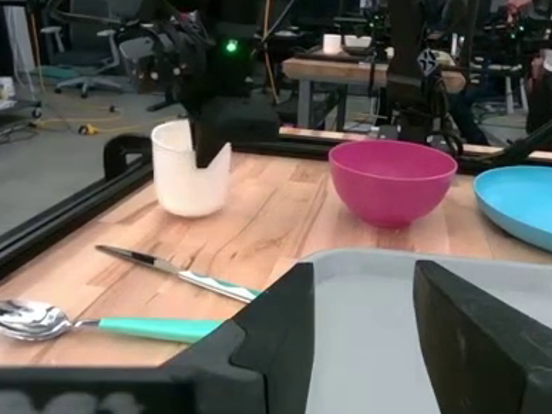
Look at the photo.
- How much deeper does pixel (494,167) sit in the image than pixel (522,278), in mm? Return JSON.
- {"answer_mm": 304}
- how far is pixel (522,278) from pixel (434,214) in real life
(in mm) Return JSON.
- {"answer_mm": 172}
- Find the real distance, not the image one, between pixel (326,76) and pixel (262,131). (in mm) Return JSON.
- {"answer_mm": 1566}
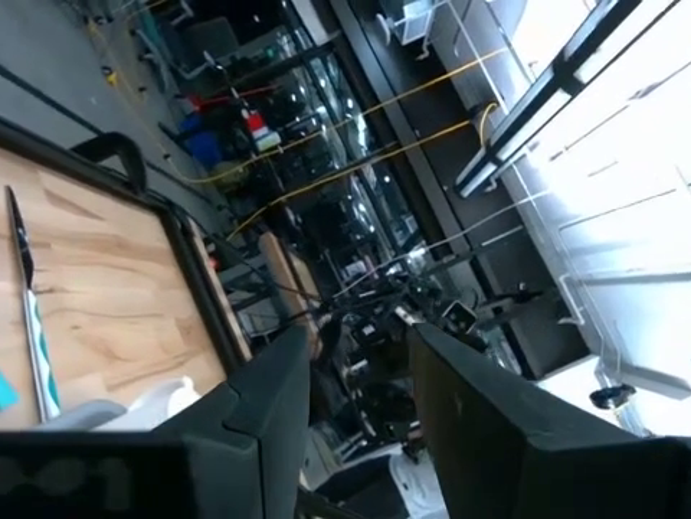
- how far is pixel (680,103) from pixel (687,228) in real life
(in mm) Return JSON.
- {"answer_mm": 732}
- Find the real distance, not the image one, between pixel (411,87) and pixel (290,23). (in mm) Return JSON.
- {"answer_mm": 1284}
